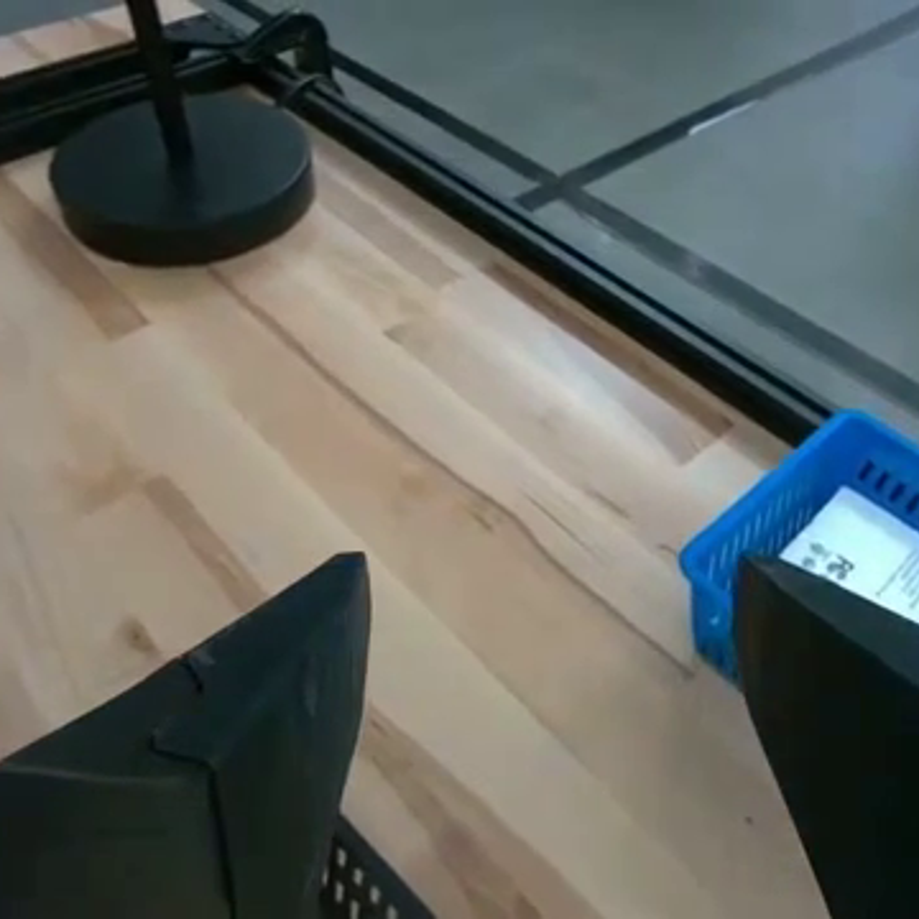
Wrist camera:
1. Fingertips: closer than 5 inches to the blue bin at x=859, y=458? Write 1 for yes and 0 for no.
0
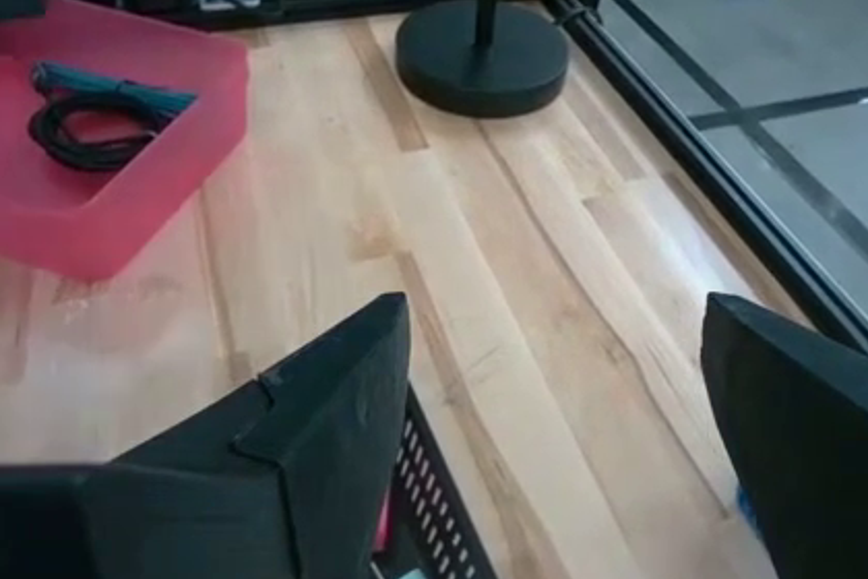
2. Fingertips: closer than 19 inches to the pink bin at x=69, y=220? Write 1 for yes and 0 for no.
1
